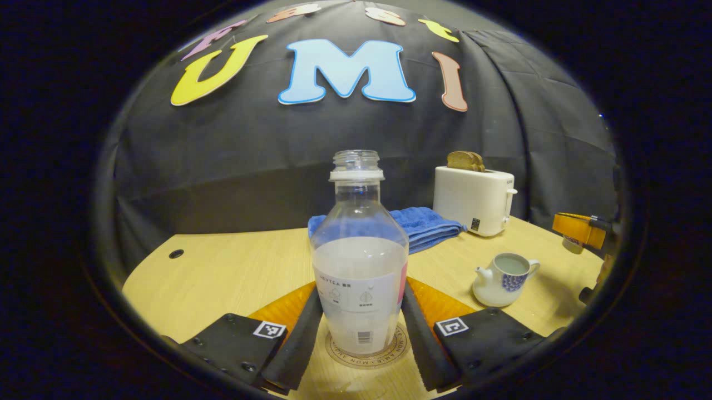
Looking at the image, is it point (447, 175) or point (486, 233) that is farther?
point (447, 175)

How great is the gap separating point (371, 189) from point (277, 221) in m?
0.41

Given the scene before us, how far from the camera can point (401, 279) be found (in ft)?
0.33

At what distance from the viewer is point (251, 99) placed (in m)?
0.32

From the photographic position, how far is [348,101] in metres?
0.37

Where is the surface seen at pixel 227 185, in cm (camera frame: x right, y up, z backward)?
(-34.4, 5.8, -37.2)

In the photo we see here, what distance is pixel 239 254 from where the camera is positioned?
331 mm

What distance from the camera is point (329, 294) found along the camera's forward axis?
97 millimetres

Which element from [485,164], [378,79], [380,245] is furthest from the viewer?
[485,164]

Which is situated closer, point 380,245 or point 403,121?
point 380,245

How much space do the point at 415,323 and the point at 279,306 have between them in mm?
87

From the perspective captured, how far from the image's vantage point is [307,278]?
277 millimetres

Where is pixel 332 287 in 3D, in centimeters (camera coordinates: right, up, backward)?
(-1.5, -5.5, -9.4)

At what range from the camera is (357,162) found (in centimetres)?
10.3

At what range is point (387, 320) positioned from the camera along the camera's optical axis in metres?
0.10

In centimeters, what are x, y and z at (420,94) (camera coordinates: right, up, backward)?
(18.1, 36.7, -39.9)

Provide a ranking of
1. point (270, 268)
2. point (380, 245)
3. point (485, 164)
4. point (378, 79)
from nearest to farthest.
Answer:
point (380, 245) → point (270, 268) → point (378, 79) → point (485, 164)

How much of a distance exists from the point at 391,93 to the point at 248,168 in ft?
1.42

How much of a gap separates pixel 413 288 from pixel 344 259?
0.225 feet

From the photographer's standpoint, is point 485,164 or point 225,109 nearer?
point 225,109

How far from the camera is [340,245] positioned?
0.310ft

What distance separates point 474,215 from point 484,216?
27 mm

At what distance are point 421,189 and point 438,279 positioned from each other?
0.997ft
